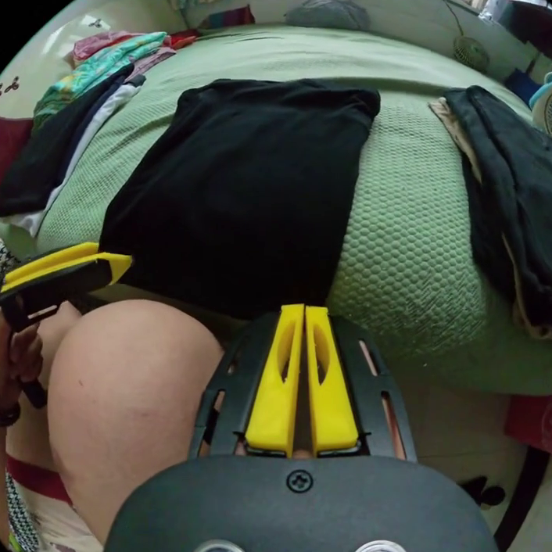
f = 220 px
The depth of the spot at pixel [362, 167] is 7.3 in.
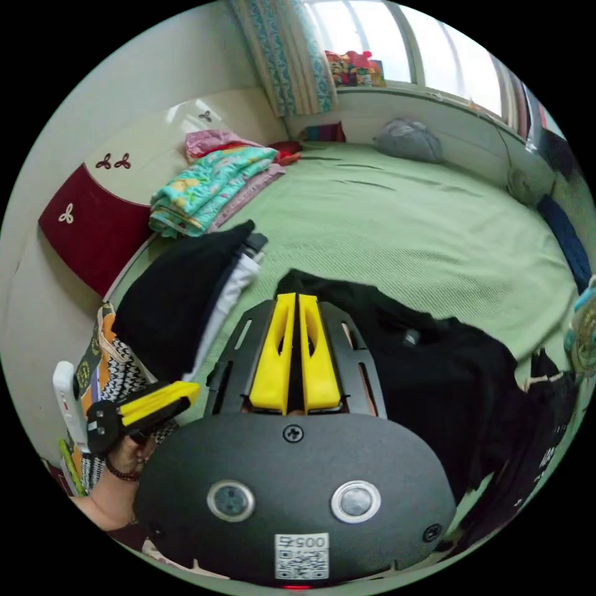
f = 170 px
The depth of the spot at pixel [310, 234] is 16.1 in.
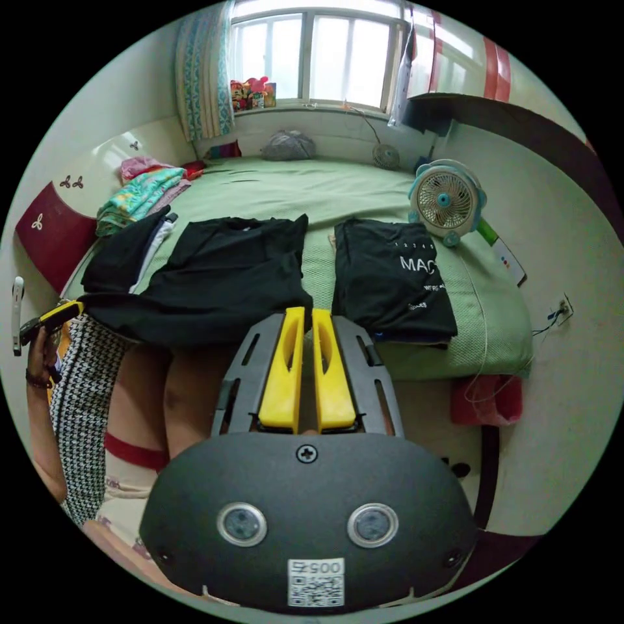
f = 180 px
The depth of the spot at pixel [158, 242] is 18.3 in.
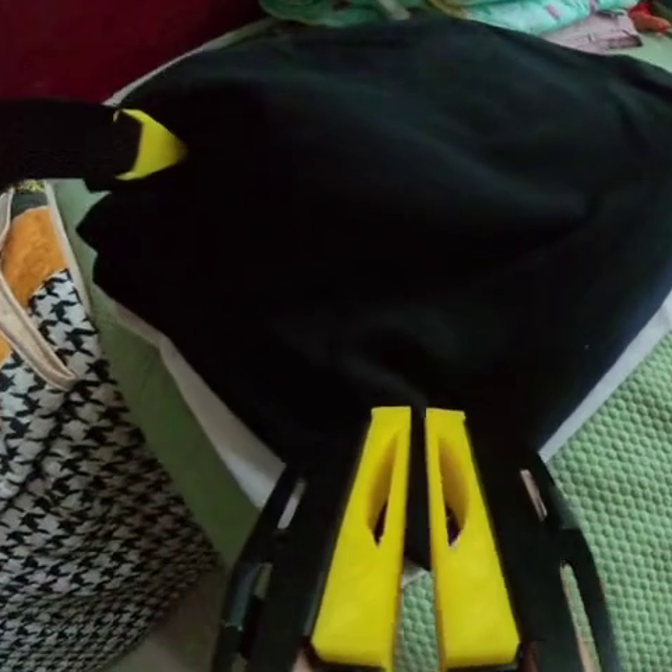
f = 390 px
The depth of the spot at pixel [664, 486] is 5.7 in.
